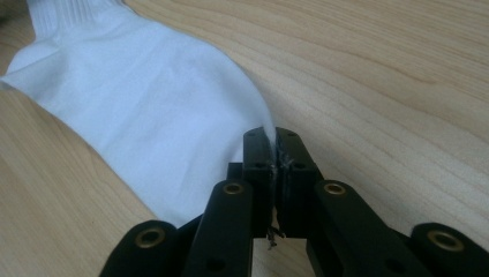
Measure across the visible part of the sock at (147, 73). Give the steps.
Real size ≈ 8.8 cm
Endpoints: (90, 143), (181, 33)
Size in pixels = √((181 − 90)² + (143 − 33)²) = 143 px
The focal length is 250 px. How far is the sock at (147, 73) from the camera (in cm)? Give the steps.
Distance = focal length × real size ÷ size in pixels = 250 × 8.8 ÷ 143 = 15.4 cm
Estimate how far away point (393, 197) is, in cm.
11.0
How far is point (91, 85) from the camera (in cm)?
16.6
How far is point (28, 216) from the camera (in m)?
0.146
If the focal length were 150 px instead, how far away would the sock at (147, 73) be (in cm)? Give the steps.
Distance = focal length × real size ÷ size in pixels = 150 × 8.8 ÷ 143 = 9.2 cm
